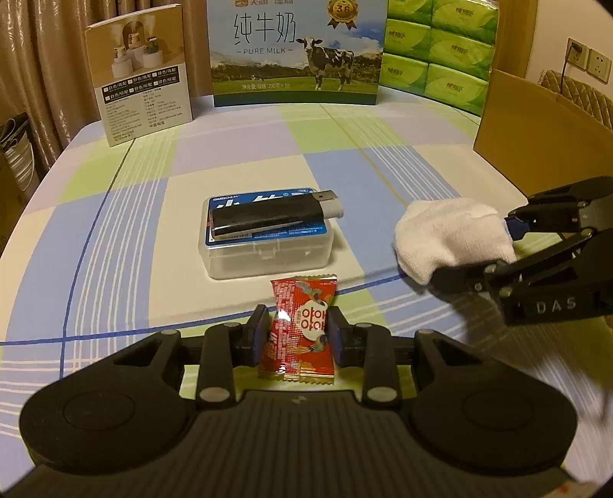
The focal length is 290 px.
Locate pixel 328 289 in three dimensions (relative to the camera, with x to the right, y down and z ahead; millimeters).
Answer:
(16, 25, 157)

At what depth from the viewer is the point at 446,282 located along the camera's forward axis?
6.43 inches

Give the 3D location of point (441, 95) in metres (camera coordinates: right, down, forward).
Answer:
(0.291, -0.303, 0.477)

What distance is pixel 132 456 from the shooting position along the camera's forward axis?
0.04m

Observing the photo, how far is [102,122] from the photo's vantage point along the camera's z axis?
0.29m

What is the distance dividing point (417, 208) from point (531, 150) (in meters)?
0.21

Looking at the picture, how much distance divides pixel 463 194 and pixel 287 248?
207 mm

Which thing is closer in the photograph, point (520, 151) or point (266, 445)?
point (266, 445)

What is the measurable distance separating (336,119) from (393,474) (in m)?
0.40

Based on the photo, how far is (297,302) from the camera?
0.15 m

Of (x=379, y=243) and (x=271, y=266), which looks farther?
(x=379, y=243)

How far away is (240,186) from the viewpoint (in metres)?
0.26

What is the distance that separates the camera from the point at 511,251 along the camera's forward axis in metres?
0.13

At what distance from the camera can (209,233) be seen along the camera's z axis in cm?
16.8

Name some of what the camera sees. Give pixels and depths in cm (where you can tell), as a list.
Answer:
- cardboard box (536,126)
- black lighter (267,215): 16.7 cm
- red candy wrapper (300,330): 14.4 cm
- clear plastic case (267,249)
- checked desk (114,238): 20.5 cm

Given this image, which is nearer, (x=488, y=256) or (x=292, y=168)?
(x=488, y=256)

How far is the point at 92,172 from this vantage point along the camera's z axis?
10.97 inches

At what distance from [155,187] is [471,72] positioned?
1.880 ft
